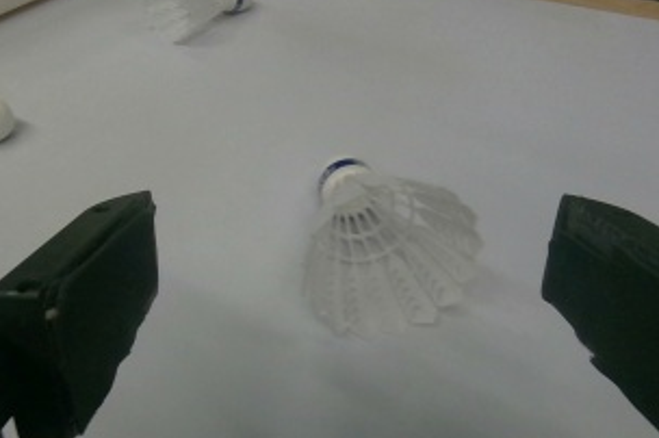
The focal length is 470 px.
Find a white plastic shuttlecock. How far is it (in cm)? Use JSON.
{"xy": [397, 241], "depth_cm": 19.5}
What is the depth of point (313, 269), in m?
0.20
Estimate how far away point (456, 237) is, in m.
0.18
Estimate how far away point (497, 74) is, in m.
0.31
